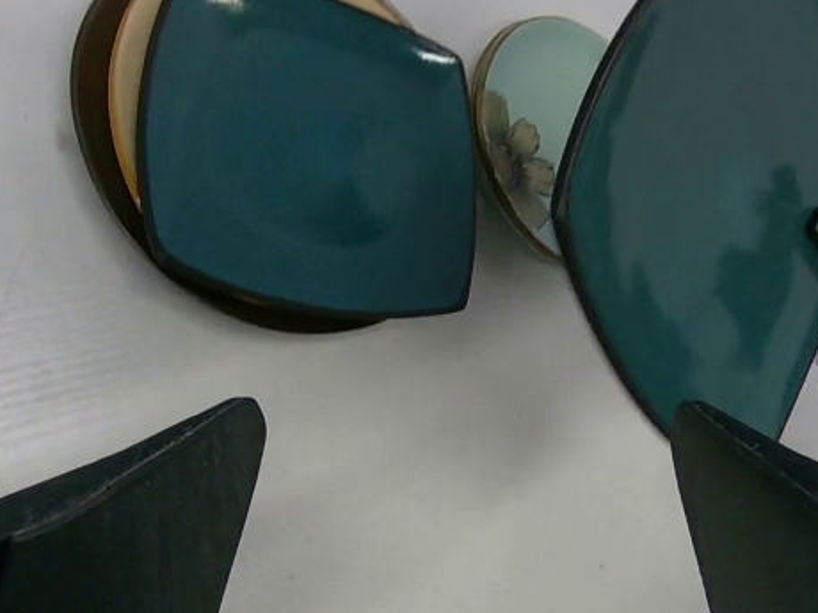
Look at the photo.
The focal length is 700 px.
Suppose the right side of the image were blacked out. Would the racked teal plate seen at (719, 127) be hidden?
Yes

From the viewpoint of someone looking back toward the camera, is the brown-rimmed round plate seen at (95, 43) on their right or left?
Right

